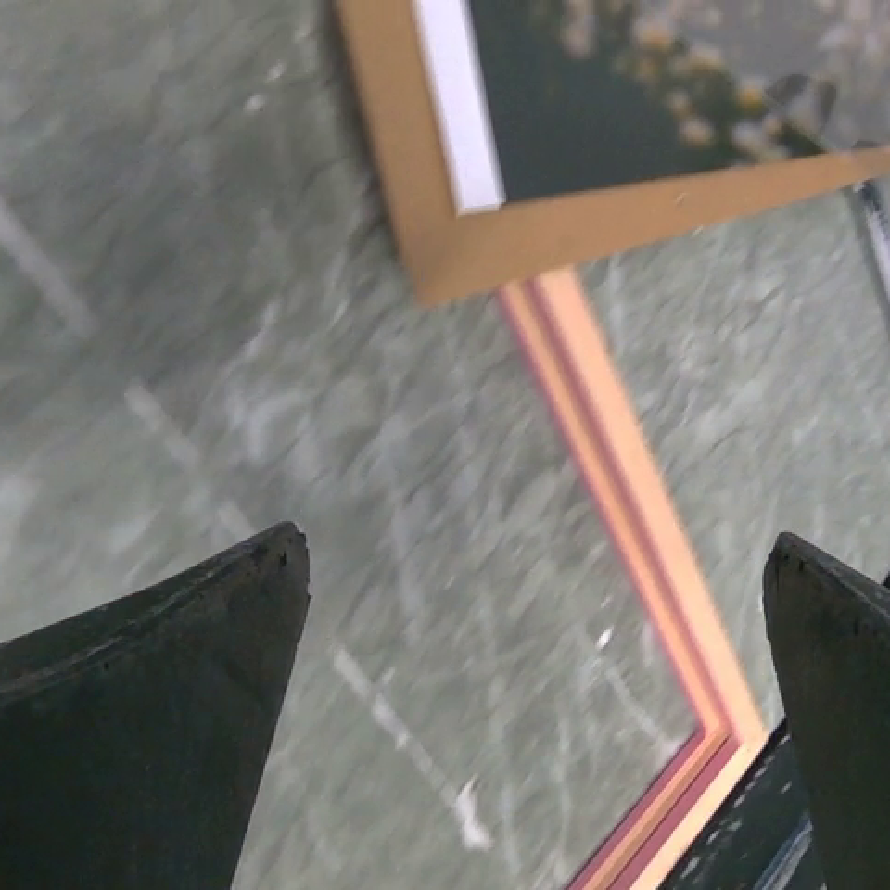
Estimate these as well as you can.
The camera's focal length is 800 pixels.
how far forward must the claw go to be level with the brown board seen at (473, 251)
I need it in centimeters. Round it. 11
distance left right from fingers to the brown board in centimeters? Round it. left 2
